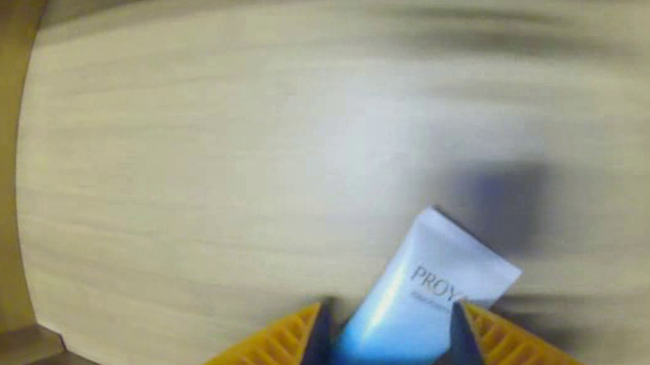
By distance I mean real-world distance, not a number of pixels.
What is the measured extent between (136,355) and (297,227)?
0.424ft

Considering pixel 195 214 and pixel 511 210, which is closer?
pixel 511 210

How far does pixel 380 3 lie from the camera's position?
0.146 meters

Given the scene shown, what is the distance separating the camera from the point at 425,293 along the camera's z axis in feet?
0.446

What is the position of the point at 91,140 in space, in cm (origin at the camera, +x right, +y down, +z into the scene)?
(-12.3, -2.1, 18.0)

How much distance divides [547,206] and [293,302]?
0.348ft

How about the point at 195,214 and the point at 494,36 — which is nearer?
the point at 494,36

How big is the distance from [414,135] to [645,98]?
9.9 centimetres

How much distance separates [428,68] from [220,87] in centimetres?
8.6

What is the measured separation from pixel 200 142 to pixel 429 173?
0.309 feet

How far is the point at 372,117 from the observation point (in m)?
0.146

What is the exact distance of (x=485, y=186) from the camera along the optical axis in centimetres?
13.6

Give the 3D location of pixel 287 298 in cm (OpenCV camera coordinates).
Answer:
(-1.6, 5.3, 15.4)

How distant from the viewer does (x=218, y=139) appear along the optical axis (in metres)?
0.161

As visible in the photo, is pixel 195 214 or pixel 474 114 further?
pixel 195 214

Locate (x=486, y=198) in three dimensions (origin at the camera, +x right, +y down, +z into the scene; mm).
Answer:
(57, 7, 135)

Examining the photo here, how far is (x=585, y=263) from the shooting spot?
0.125 metres

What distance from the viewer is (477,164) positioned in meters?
0.136

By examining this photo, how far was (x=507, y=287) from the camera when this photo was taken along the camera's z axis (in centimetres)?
13.2

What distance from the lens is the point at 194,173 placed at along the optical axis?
0.164 m

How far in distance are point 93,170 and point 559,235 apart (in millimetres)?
212
